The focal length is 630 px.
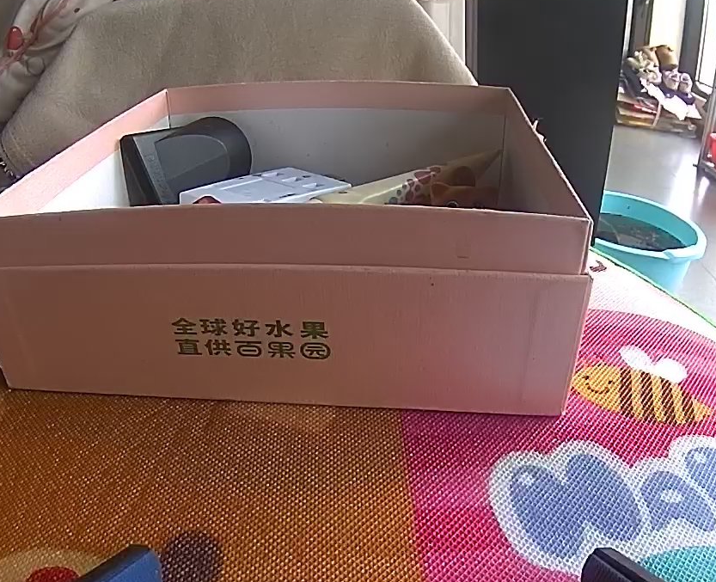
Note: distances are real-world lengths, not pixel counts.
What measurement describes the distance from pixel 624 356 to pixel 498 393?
0.07 meters

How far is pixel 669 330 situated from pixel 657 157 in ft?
8.68

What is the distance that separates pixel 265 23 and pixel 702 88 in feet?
11.07

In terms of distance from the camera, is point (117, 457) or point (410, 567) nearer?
point (410, 567)

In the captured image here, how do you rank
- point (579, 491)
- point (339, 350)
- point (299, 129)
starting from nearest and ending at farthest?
point (579, 491) < point (339, 350) < point (299, 129)

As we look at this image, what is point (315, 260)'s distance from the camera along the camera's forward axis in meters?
0.18

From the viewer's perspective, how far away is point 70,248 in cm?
18.5

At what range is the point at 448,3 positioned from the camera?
68.9cm

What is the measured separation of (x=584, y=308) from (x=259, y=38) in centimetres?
33.7

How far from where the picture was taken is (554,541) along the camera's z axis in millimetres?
155

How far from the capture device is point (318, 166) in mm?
365

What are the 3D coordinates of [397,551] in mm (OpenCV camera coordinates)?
(10, 66, 154)

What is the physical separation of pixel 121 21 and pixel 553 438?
1.346 feet

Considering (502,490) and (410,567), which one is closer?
(410,567)

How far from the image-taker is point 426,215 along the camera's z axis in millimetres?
173

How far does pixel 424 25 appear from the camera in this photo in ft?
1.38

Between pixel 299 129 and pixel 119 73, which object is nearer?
pixel 299 129

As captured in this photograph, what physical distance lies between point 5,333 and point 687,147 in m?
3.15

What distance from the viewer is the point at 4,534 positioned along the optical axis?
15.6cm

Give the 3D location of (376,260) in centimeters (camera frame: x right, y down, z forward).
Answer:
(0.5, -0.9, 17.9)

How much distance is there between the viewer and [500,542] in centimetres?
15.5

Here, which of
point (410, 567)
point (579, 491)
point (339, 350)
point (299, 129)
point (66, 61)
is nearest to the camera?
point (410, 567)

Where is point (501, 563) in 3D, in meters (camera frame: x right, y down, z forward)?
(0.037, 0.068, 0.149)
